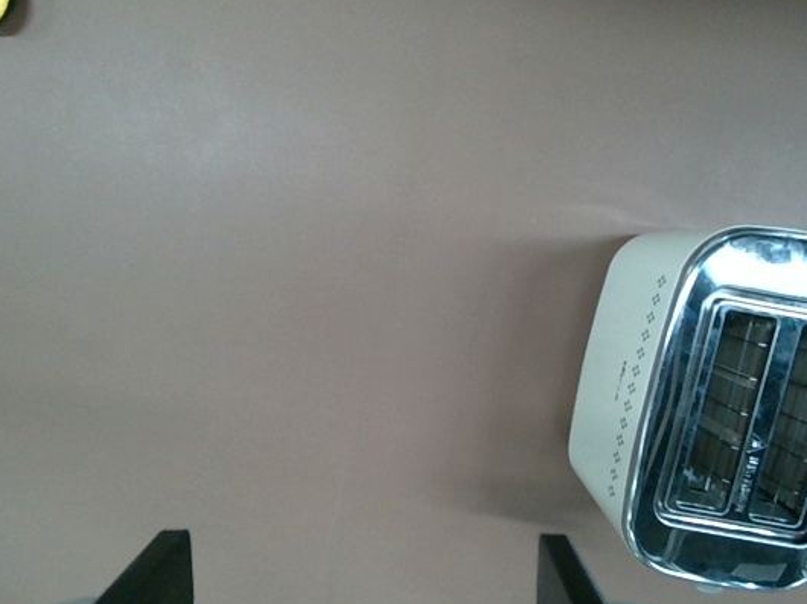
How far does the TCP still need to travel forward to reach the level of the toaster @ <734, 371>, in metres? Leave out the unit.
0.241
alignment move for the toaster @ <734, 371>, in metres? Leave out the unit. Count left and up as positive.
(-0.238, 0.004)
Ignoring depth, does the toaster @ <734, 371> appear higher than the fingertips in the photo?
yes
